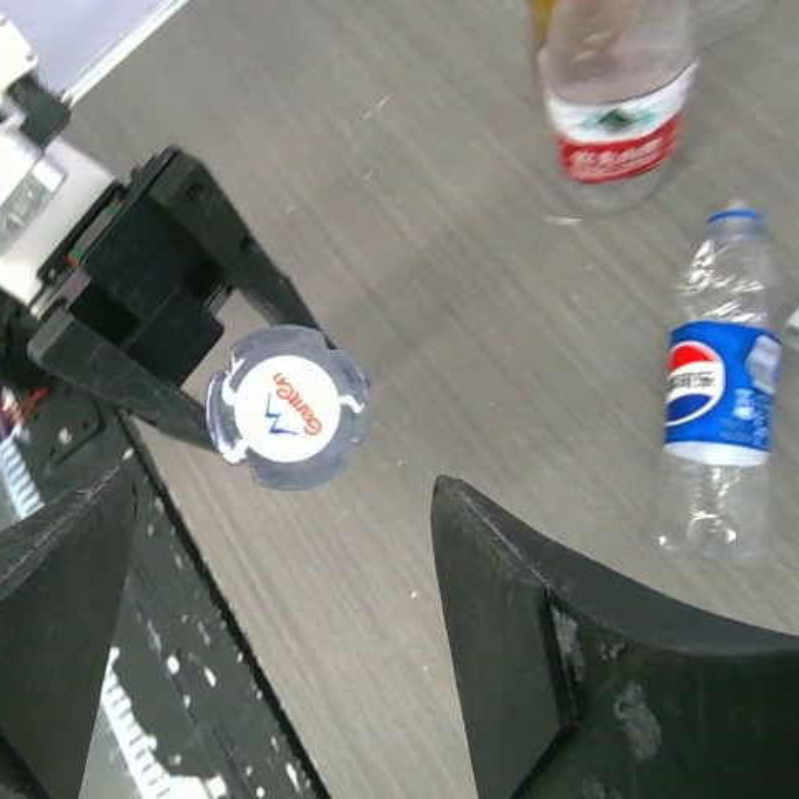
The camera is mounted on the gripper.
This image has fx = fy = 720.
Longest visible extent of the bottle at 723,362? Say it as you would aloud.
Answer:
Nine inches
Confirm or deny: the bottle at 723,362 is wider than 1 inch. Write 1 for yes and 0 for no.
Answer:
1
